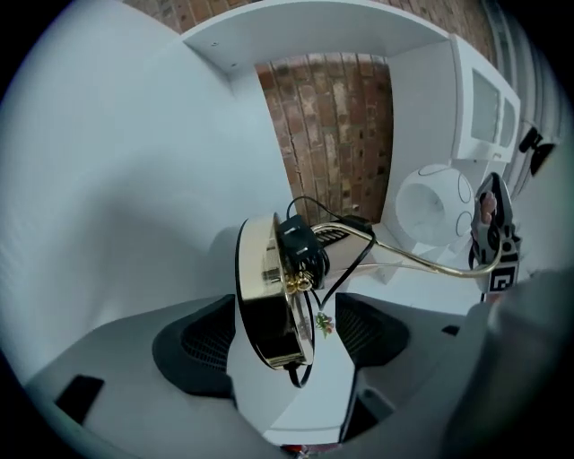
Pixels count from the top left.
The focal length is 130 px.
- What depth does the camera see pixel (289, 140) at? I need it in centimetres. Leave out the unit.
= 44.9
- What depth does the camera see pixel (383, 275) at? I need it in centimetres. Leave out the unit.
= 65.3
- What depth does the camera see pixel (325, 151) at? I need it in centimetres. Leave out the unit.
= 48.1
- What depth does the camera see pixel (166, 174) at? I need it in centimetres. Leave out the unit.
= 11.6
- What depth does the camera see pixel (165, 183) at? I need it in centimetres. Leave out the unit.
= 11.7
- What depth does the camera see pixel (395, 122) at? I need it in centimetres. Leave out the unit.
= 33.1
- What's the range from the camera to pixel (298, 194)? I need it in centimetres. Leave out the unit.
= 61.1
